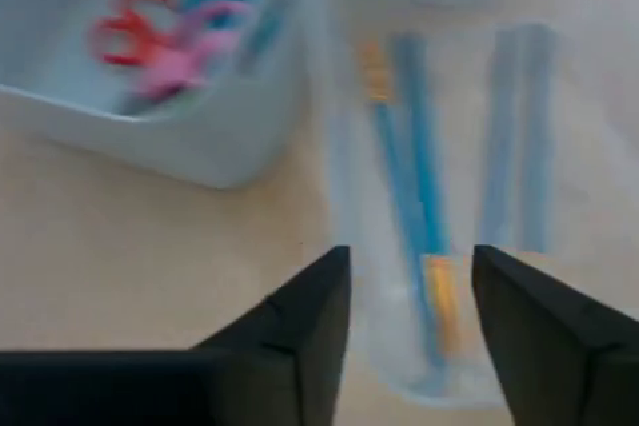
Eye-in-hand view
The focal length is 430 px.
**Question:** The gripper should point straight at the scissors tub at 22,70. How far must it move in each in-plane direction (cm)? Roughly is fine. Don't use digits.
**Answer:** left twenty-three centimetres; up three centimetres

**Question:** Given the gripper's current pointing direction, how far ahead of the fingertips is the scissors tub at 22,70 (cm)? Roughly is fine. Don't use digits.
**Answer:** eighteen centimetres

